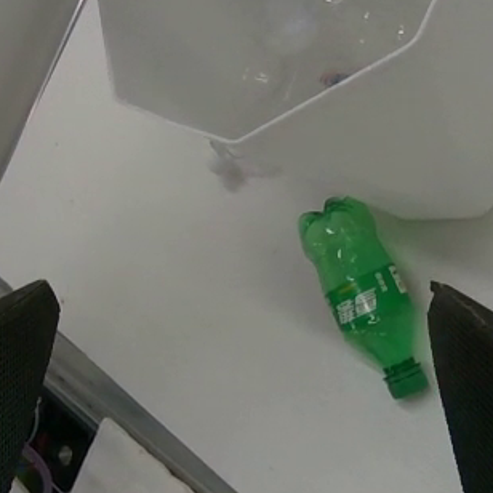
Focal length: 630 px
1. I'd like the distance from the camera to the green bottle at x=360, y=284. [mm] Tell me briefly.
473 millimetres, roughly.
2. Set the gripper width for the green bottle at x=360, y=284: how wide is it, in mm? Tell me briefly.
Best guess: 57 millimetres.
3. How long do you think the green bottle at x=360, y=284 is, in mm? Tell me briefly.
158 millimetres, roughly.
